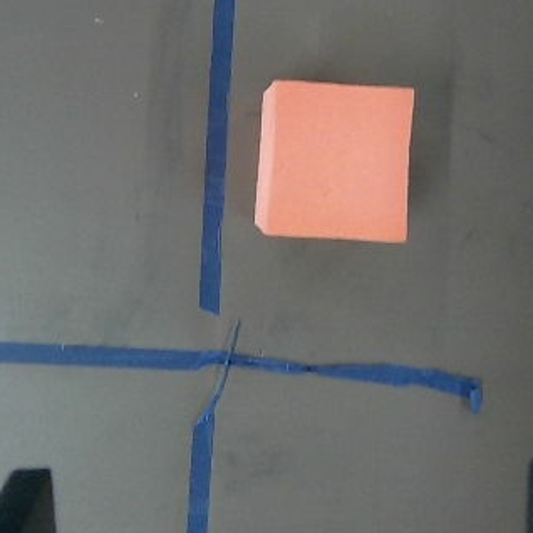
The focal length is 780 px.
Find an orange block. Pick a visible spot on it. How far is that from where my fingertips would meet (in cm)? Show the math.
Where the fingertips would meet: pixel (285, 480), depth ~ 16.0 cm
Orange block: pixel (334, 158), depth ~ 31.6 cm
Forward = object depth - fingertip depth = 31.6 - 16.0 = 15.6 cm
Right of the fingertips ~ 3.1 cm
Down from the fingertips ~ -7.4 cm
Distance = sqrt(forward**2 + right**2 + down**2) = sqrt(15.6**2 + 3.1**2 + (-7.4)**2) = 17.5 cm
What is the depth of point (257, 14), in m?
0.372
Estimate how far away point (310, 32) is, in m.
0.373
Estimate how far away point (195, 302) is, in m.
0.379
